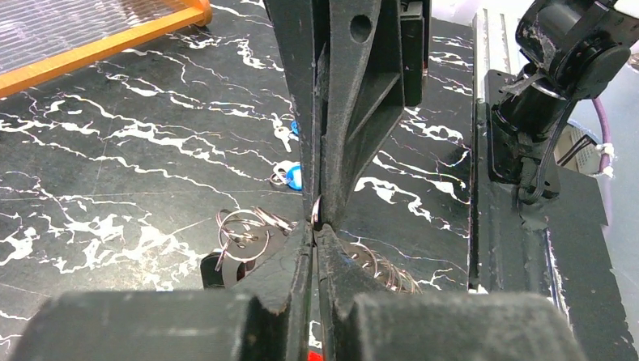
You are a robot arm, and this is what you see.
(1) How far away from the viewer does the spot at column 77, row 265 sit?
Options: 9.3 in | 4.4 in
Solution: 9.3 in
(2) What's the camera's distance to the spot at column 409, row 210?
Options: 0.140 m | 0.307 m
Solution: 0.307 m
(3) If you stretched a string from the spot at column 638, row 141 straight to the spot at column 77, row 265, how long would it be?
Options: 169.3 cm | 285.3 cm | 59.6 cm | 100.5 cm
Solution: 59.6 cm
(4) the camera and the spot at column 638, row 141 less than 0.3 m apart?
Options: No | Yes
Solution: No
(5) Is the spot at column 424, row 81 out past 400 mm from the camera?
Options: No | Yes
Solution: No
